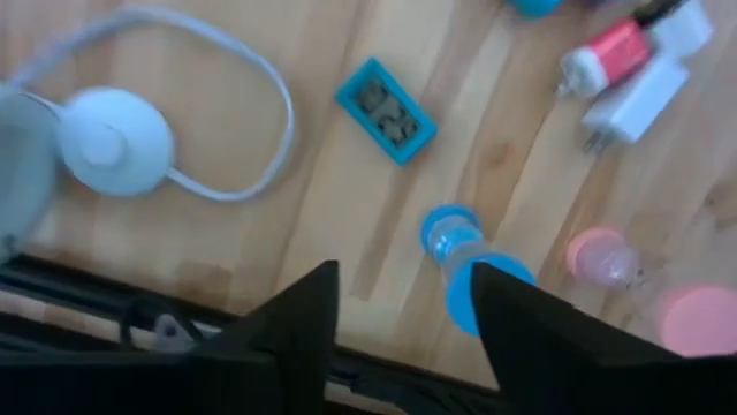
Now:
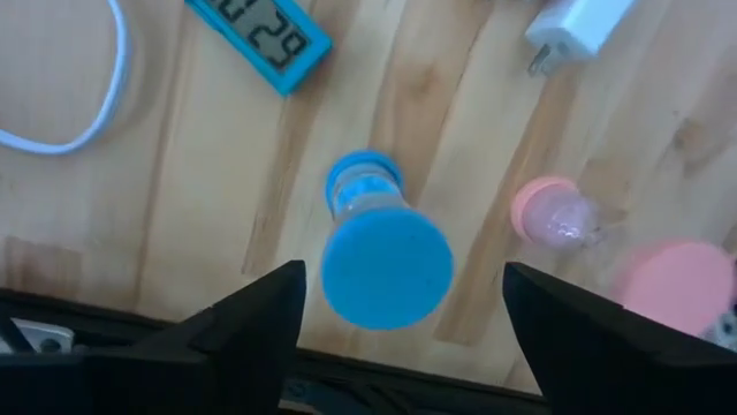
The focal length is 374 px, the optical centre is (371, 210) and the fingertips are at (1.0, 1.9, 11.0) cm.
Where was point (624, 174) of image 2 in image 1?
[663, 228]
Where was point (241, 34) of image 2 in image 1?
[373, 122]
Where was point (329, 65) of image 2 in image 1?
[432, 143]
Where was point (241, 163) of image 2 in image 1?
[359, 211]
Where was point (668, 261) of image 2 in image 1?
[695, 300]
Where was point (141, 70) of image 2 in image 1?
[297, 145]
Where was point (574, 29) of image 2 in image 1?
[619, 123]
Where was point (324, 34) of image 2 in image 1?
[431, 121]
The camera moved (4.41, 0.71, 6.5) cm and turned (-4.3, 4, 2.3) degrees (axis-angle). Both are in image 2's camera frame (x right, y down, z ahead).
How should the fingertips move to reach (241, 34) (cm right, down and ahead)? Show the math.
Same point in image 1: (373, 122)
Lens distortion: small
Without the rotation = (373, 122) rotated by (4.3, -4, -2.3) degrees = (342, 92)
Shift in x = 342 - 241 = 101 px
Pixels from centre = 342 - 371 = -29 px
Depth = (focal length × move right - pixels from centre × move ahead) / shift = (374 × 4.41 - (-29) × 6.5) / 101 = (1649.34 - (-188.5)) / 101 = 1837.84 / 101 = 18.2 cm
Right of the camera ≈ -6.4 cm
Down from the camera ≈ -8.7 cm
From the fingertips = (right, down, depth) - fingertips = (-6.4, -8.7, 18.2) - (1.0, 1.9, 11.0) = (-7.4, -10.6, 7.2) cm
Between the fingers? no
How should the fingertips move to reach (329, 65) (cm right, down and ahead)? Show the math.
Same point in image 1: (432, 143)
Lens distortion: small
Without the rotation = (432, 143) rotated by (4.3, -4, -2.3) degrees = (403, 112)
Shift in x = 403 - 329 = 74 px
Pixels from centre = 403 - 371 = 32 px
Depth = (focal length × move right - pixels from centre × move ahead) / shift = (374 × 4.41 - 32 × 6.5) / 74 = (1649.34 - 208) / 74 = 1441.34 / 74 = 19.5 cm
Right of the camera = (x - centre x) × depth / focal length = (329 - 371) × 19.5 / 374 = -2.2 cm
Down from the camera = (y - centre y) × depth / focal length = (65 - 210) × 19.5 / 374 = -7.6 cm
From the fingertips = (right, down, depth) - fingertips = (-2.2, -7.6, 19.5) - (1.0, 1.9, 11.0) = (-3.2, -9.5, 8.5) cm
Between the fingers? no
